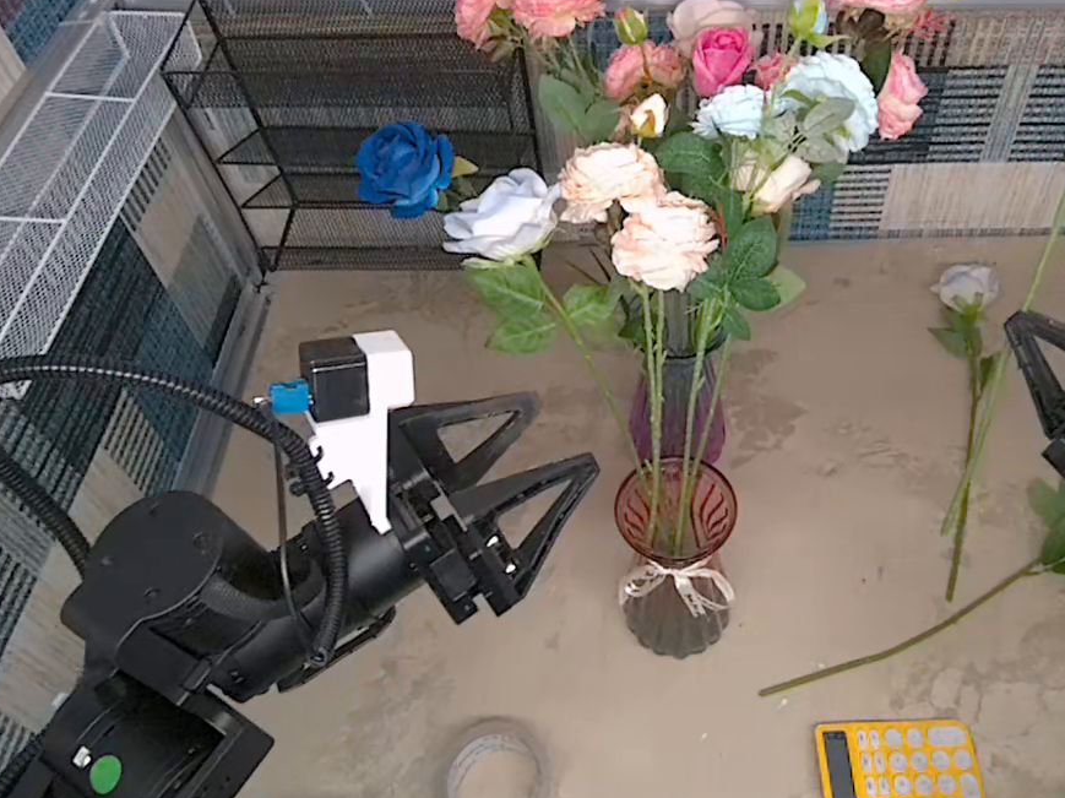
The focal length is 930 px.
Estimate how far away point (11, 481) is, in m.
0.43
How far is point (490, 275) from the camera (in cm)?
67.2
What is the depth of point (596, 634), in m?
0.90
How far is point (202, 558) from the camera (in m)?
0.38
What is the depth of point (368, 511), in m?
0.45
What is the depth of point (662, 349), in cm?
71.5
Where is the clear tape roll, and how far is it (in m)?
(483, 736), 0.801 m
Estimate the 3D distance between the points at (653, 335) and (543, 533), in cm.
26.5
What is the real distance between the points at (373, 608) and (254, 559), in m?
0.08
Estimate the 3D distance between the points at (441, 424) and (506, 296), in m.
0.18
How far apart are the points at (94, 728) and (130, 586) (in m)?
0.09
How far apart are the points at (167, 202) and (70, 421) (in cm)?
30.6
